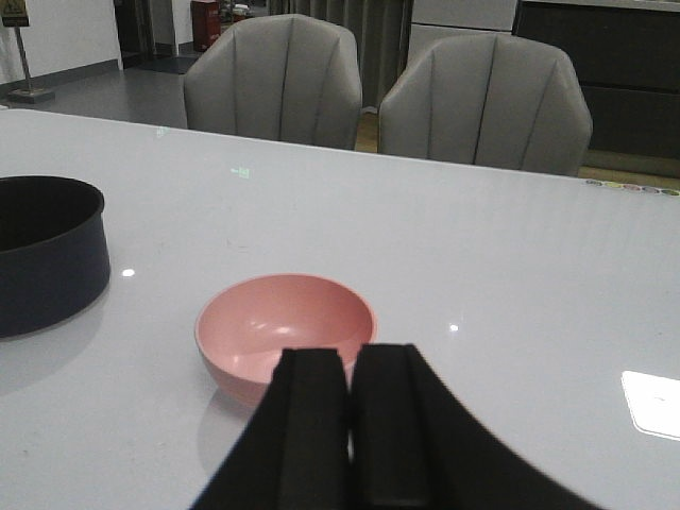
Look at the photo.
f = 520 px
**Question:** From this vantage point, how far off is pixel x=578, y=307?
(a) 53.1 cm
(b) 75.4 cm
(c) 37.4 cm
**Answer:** a

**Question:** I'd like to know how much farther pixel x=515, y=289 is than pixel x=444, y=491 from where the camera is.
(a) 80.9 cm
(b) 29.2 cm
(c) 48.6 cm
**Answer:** c

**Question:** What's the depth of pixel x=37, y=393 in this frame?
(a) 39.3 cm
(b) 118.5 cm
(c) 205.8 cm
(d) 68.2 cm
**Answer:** a

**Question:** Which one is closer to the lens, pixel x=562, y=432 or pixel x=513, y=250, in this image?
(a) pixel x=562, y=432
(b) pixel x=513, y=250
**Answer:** a

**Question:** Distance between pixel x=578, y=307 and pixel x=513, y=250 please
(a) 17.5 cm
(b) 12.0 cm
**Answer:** b

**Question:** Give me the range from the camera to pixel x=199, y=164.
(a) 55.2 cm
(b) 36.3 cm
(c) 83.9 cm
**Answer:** c

